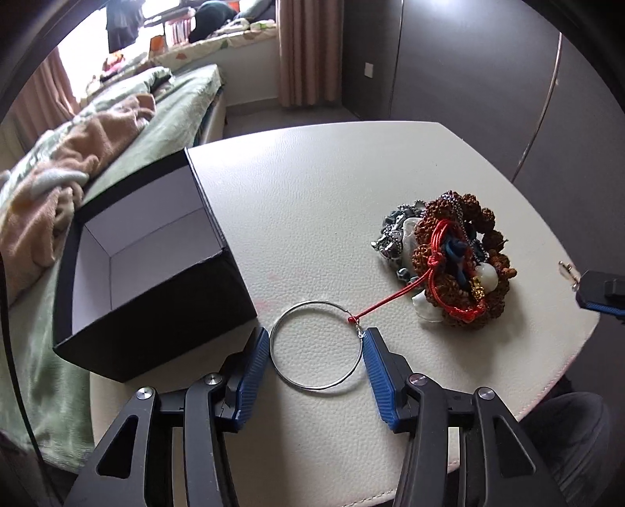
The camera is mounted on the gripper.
Operator: So how far is the open black box located at (x=156, y=296) from the surface at (x=518, y=214) in cm? Digits only.
Robot: 30.0
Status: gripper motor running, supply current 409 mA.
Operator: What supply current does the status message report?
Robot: The status message reports a supply current of 409 mA.
Operator: What's the camera's distance to the surface at (x=321, y=80) in cm? Digits only.
Robot: 123.3
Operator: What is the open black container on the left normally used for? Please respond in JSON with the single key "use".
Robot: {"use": "storing or packaging items"}
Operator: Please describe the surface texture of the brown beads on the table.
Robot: The brown beads have a rough, bumpy surface.
Operator: How far off is the cream table located at (x=312, y=175) from whoever took this picture in cm? Digits only.
Robot: 20.5
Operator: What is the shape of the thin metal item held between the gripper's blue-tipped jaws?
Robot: A circular ring
